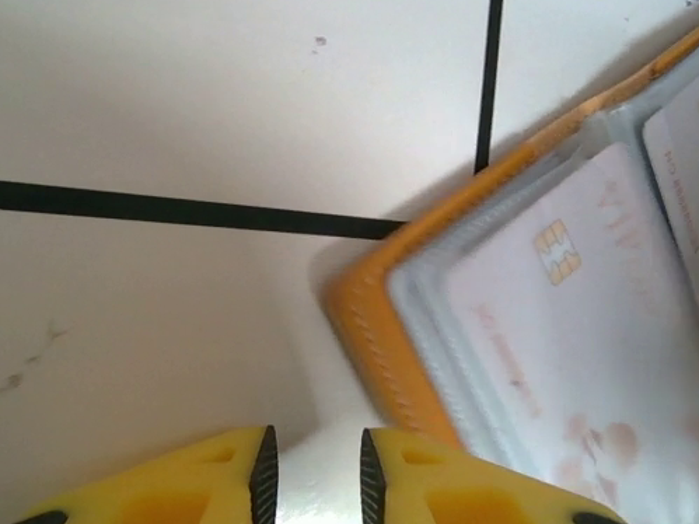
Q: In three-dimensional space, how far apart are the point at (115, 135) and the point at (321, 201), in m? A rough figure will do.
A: Somewhere around 0.04 m.
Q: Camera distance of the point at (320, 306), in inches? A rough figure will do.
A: Roughly 4 in from the viewpoint.
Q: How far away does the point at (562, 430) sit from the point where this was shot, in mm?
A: That's 121 mm.
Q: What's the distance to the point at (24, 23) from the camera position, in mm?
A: Approximately 71 mm.
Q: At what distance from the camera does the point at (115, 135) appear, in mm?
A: 79 mm.
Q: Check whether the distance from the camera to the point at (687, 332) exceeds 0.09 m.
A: yep
